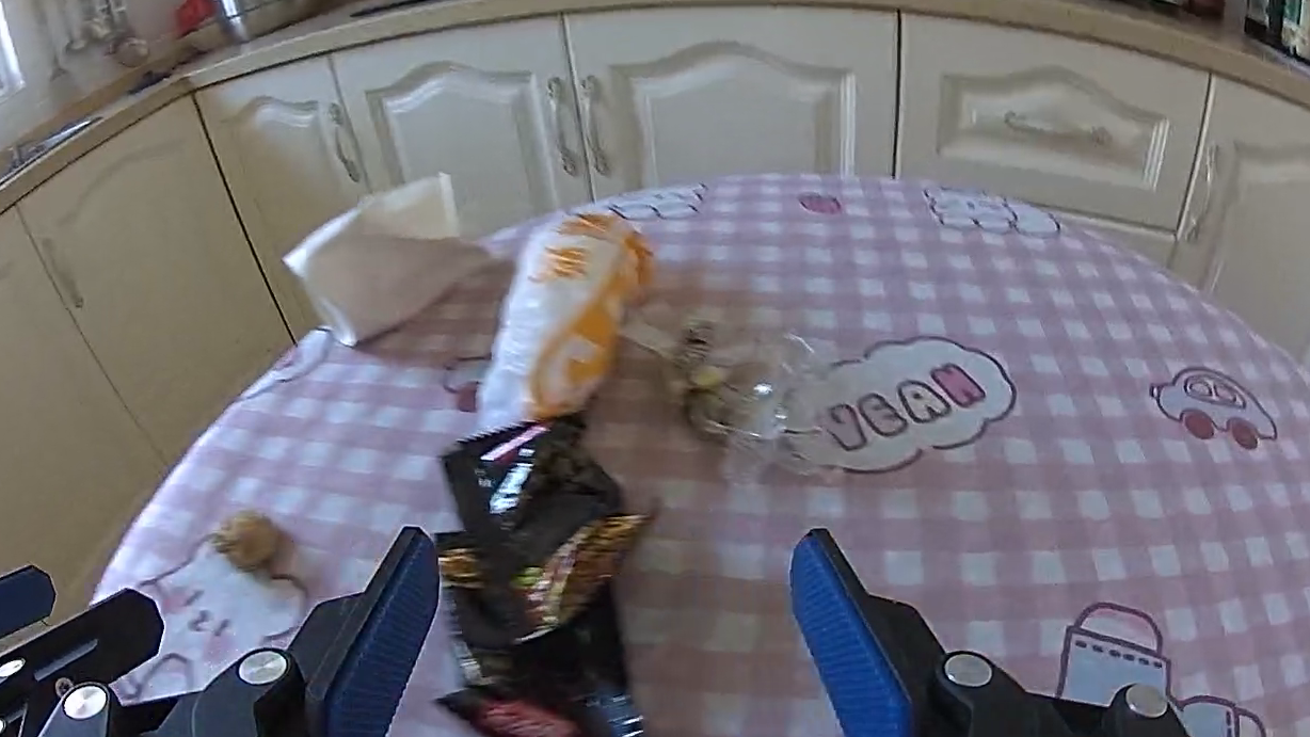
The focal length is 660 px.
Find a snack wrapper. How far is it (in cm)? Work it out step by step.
Pixel: (587, 262)
Edges: (506, 300), (615, 349)
Apparent span = sqrt((615 - 506)^2 + (349 - 300)^2) = 120 px
Real span: about 4.1 cm
Distance = focal length * real span / apparent span = 660 * 4.1 / 120 = 22.5 cm
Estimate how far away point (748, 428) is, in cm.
23.0
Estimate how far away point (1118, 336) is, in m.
0.234
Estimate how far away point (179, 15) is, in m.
1.330
